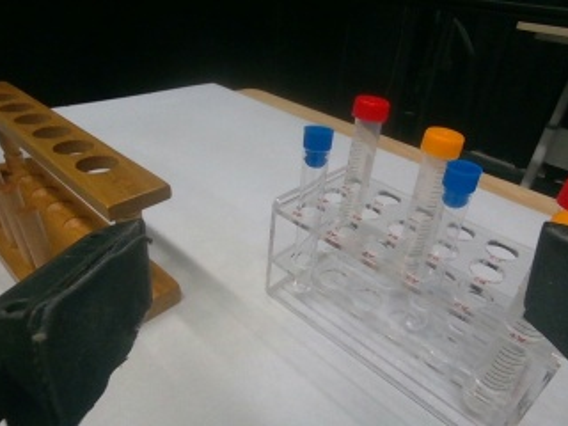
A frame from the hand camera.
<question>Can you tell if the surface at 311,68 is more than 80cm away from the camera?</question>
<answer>Yes</answer>
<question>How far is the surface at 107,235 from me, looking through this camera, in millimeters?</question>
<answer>Its depth is about 78mm.</answer>
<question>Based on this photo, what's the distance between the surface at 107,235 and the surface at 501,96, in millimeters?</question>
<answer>That's roughly 2258mm.</answer>
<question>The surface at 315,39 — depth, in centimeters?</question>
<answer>It's about 164.1cm away.</answer>
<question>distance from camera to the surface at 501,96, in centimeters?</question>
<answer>The camera is 192.6cm from the surface at 501,96.</answer>
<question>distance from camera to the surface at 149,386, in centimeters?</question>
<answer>Estimated at 20.2cm.</answer>
